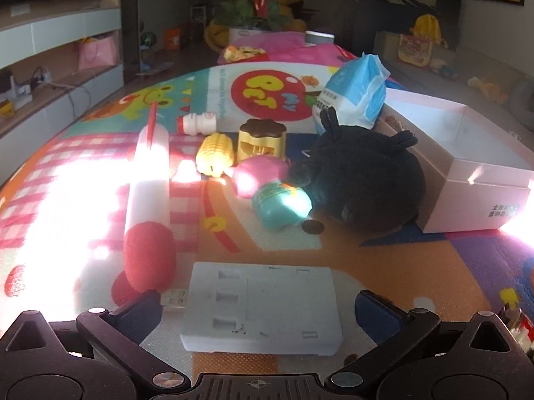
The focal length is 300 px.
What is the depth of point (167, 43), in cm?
386.1
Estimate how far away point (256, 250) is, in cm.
19.7
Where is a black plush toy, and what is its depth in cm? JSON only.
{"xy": [360, 177], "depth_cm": 18.3}
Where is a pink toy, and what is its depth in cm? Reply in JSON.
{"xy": [259, 174], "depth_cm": 21.1}
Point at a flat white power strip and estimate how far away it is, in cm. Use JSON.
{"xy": [259, 307], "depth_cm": 13.1}
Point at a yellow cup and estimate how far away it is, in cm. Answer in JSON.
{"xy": [259, 140], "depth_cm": 24.6}
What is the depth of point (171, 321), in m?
0.152
